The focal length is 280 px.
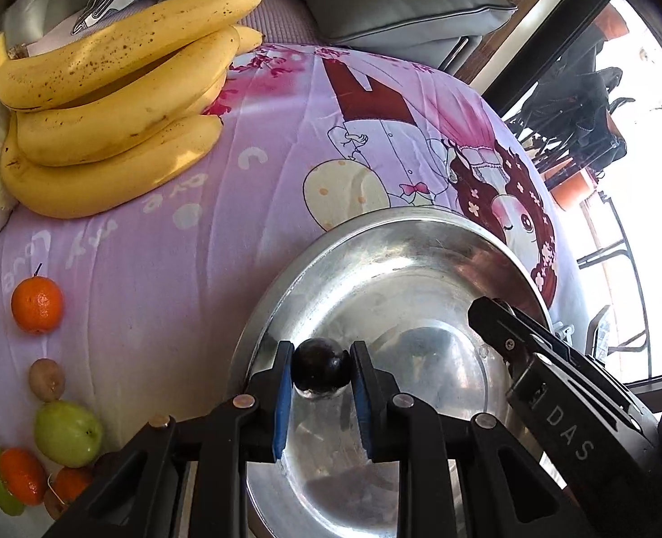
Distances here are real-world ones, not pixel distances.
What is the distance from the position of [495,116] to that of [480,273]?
0.305m

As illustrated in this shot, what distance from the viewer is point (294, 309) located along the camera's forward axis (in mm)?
127

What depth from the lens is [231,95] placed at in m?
0.190

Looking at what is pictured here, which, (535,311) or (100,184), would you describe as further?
(535,311)

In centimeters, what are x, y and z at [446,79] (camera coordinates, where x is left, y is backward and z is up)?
(-17.3, -31.3, 28.2)

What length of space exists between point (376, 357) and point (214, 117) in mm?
191

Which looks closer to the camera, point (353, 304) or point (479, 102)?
point (353, 304)

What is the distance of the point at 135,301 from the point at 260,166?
11.4cm

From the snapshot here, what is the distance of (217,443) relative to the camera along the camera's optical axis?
5.7cm

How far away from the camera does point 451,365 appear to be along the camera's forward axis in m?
0.166

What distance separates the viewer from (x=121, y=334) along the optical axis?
114 millimetres

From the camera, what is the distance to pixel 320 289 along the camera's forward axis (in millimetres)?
140

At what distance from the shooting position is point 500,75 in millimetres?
543

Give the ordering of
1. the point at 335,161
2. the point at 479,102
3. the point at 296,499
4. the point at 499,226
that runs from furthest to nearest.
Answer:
the point at 479,102 → the point at 499,226 → the point at 335,161 → the point at 296,499

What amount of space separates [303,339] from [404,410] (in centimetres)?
7.4

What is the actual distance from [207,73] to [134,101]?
1.88 inches

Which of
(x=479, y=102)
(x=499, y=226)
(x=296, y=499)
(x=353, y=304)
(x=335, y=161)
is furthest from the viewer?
(x=479, y=102)

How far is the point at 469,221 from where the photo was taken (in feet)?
0.541

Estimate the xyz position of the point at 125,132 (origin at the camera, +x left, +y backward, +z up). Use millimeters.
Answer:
(110, -105, 76)

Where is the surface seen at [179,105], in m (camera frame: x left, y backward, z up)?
(0.086, -0.122, 0.096)

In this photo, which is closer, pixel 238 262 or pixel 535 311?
pixel 238 262

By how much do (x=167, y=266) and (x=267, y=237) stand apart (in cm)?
5.9

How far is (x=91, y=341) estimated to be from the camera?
106mm
